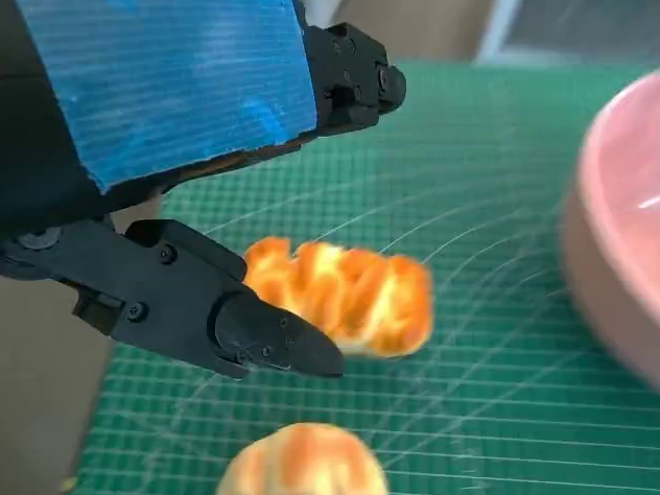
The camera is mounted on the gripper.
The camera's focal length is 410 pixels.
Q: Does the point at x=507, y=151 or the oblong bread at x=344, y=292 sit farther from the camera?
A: The point at x=507, y=151 is farther.
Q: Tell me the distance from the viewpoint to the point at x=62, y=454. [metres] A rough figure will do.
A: Approximately 0.22 m.
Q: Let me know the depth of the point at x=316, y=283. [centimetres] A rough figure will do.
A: 22 cm.
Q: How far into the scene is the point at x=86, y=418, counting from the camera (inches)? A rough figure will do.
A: That's 9 in.
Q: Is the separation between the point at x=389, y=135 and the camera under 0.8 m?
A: yes
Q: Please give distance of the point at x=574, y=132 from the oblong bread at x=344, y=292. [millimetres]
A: I get 249 mm.
